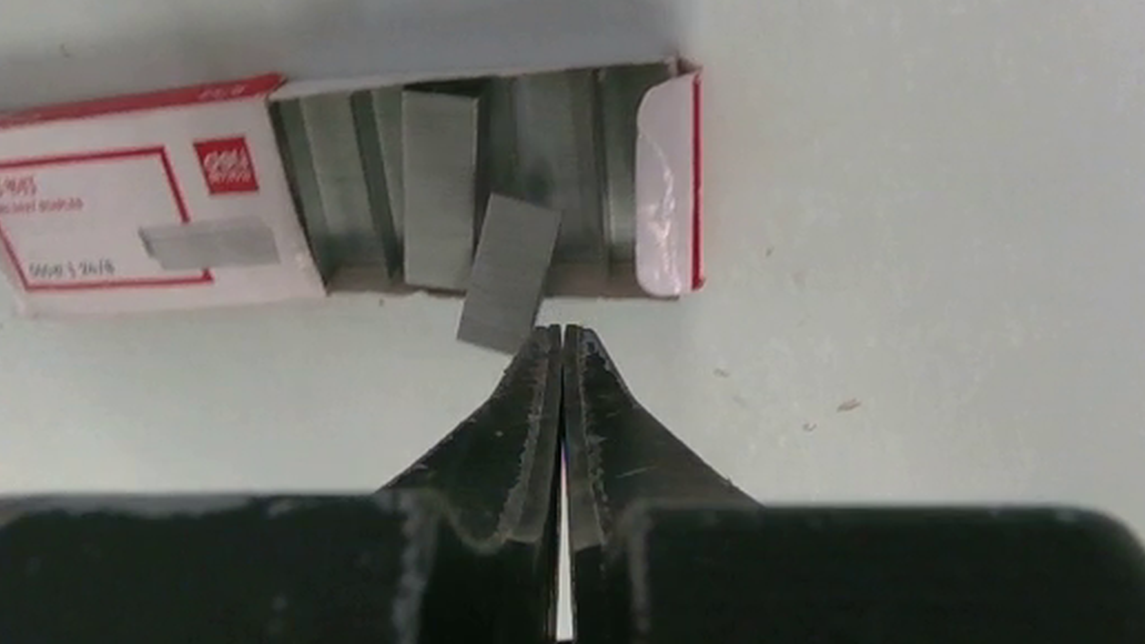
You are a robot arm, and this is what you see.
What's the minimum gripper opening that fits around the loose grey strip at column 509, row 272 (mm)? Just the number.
13

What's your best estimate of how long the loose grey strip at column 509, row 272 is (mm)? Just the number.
27

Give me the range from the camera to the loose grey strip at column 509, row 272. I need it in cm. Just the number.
14.9

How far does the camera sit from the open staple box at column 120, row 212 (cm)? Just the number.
15.5

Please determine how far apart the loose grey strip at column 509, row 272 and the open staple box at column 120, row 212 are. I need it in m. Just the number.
0.071

